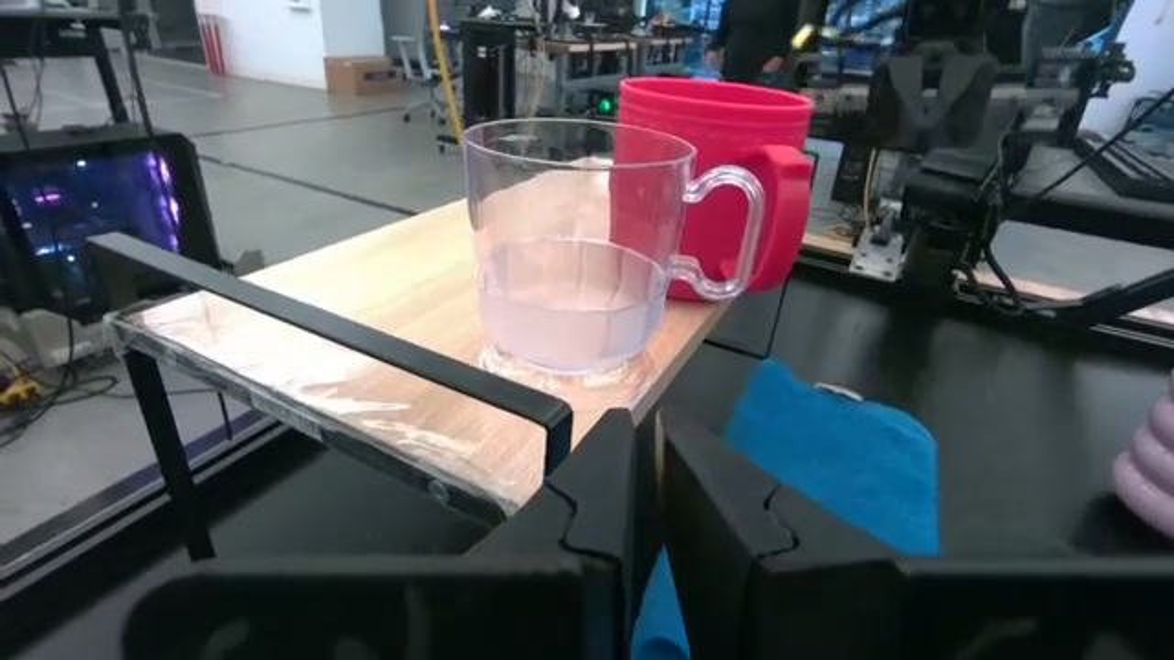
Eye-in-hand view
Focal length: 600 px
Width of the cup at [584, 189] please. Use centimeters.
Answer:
Approx. 9.2cm
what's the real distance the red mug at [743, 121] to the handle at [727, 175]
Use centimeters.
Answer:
Approx. 5.9cm
